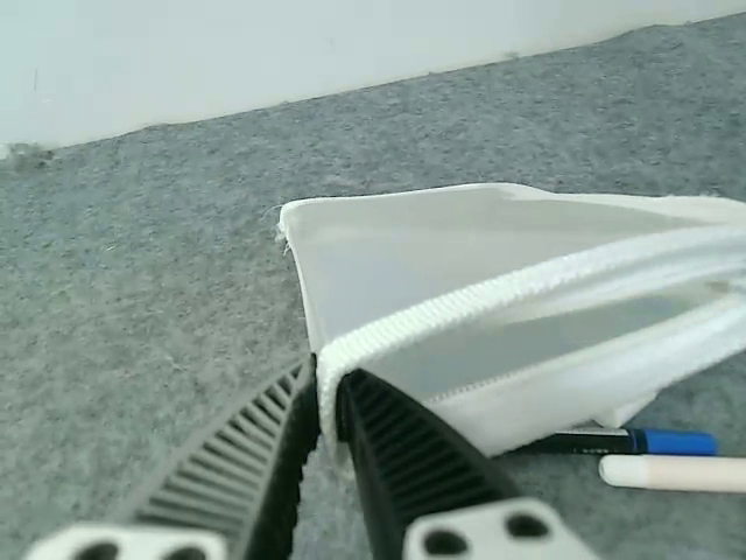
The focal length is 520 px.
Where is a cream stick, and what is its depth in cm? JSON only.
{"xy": [670, 470], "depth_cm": 17.9}
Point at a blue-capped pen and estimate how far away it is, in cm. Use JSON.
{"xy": [619, 441], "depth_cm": 18.8}
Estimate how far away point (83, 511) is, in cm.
20.2
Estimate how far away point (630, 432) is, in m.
0.190
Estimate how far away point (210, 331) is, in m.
0.248
